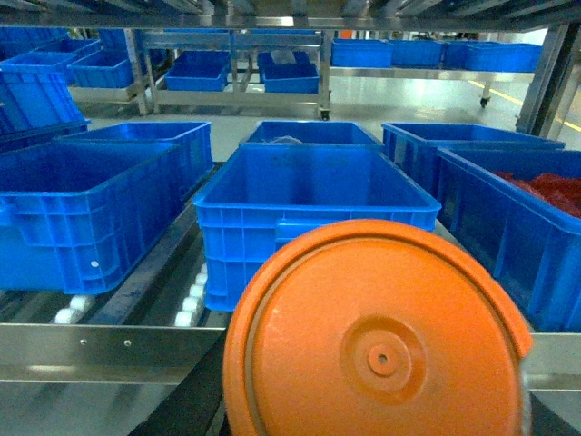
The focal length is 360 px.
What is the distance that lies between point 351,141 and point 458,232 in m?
0.61

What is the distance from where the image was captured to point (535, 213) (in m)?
0.49

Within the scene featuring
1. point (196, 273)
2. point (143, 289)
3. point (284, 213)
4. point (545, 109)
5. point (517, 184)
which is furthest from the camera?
point (545, 109)

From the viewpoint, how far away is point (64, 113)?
3.818ft

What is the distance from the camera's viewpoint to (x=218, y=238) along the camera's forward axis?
0.48 m

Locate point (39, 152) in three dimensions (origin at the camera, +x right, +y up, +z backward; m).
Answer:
(-0.584, 0.167, -0.822)

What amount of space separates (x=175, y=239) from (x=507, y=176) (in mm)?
746

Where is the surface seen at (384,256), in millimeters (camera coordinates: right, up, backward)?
(18, -6, -73)

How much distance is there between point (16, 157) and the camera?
758mm

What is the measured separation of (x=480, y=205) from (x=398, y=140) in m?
0.52

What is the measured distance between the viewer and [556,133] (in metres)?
1.01

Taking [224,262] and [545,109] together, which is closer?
[224,262]

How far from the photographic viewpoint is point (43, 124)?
1065 mm

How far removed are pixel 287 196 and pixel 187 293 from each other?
0.37 meters

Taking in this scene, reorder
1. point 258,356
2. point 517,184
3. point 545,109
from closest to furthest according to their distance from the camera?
1. point 258,356
2. point 517,184
3. point 545,109

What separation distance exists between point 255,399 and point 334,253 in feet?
0.10

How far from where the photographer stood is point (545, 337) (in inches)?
18.32

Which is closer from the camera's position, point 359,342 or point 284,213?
point 359,342

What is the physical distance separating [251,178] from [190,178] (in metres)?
0.27

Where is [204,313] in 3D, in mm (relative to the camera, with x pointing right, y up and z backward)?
(-142, -136, -562)

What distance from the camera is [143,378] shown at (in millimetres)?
494

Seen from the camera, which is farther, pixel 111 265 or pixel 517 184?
pixel 517 184

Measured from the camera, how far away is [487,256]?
65.3cm
